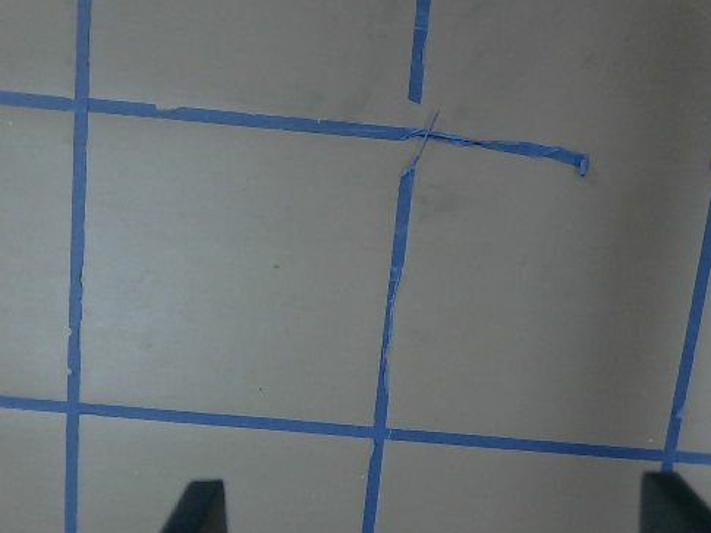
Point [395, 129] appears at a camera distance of 50 centimeters.
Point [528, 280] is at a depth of 53 centimeters.
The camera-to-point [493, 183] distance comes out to 51 centimeters.
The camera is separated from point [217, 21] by 49 centimeters.
